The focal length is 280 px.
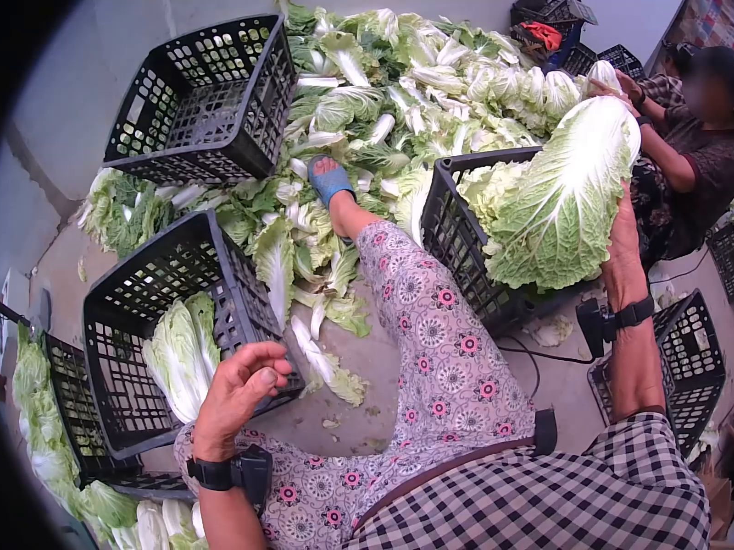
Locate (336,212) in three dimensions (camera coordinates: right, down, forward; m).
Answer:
(-0.072, -0.144, 0.637)

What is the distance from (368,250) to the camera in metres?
0.511

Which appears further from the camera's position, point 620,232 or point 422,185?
point 422,185

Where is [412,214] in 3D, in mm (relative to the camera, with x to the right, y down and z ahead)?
(116, -157, 717)

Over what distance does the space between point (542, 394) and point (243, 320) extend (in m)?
0.701

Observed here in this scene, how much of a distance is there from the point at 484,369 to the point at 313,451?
1.456 feet

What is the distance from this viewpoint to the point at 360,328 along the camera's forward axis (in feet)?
2.112

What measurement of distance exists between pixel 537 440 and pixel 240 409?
365mm

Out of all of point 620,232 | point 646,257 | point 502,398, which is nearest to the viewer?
point 620,232

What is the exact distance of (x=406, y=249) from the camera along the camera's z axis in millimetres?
439

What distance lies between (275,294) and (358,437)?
1.242 ft

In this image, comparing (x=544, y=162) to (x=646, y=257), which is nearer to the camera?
(x=544, y=162)

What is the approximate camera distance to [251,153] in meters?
0.521

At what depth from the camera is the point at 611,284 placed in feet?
0.784

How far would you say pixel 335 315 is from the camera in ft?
2.141

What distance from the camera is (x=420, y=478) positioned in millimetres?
263

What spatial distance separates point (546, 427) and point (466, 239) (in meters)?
0.362

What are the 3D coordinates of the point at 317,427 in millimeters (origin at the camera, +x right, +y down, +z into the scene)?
(-123, 337, 562)

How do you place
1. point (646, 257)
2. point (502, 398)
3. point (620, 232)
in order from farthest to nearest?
point (646, 257) → point (502, 398) → point (620, 232)

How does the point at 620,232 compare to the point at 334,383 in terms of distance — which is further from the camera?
the point at 334,383

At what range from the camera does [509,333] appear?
0.628 metres

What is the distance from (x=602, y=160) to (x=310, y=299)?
625mm

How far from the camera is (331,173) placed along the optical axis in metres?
0.656
